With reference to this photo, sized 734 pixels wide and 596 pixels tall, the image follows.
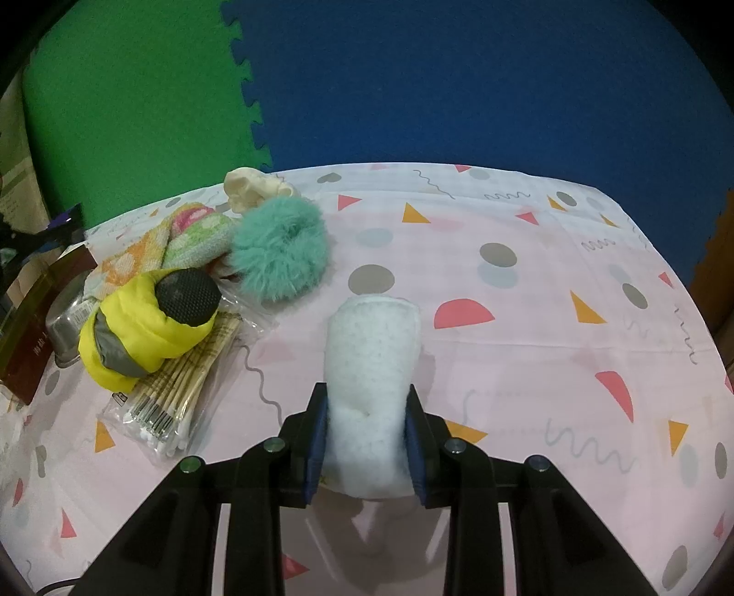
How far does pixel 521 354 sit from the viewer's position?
0.455 ft

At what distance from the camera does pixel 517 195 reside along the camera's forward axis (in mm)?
275

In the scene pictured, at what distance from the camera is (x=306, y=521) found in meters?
0.095

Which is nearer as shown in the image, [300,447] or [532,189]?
[300,447]

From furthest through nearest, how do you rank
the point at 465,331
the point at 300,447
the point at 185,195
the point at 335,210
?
the point at 185,195 → the point at 335,210 → the point at 465,331 → the point at 300,447

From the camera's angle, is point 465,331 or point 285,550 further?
point 465,331

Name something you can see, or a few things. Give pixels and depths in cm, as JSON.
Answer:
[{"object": "cream scrunchie", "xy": [252, 188], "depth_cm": 19.0}, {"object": "teal furry scrunchie", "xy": [280, 250], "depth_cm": 16.7}, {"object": "white fluffy roll", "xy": [371, 361], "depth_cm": 10.7}, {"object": "yellow padded pouch", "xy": [141, 321], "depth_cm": 10.8}]

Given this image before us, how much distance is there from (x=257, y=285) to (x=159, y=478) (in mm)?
129

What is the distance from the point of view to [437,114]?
0.957 feet

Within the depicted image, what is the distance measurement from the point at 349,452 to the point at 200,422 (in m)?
0.090

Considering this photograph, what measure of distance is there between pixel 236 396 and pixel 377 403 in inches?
3.30

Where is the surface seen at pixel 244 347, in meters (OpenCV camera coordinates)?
(-0.071, 0.019, 0.161)

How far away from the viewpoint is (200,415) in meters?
0.131

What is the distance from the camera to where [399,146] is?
1.092 feet

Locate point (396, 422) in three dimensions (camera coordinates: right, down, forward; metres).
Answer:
(0.013, 0.039, 0.099)

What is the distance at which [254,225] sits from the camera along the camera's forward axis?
169mm

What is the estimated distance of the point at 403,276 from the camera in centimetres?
19.0

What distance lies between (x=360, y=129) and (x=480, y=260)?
0.866 ft
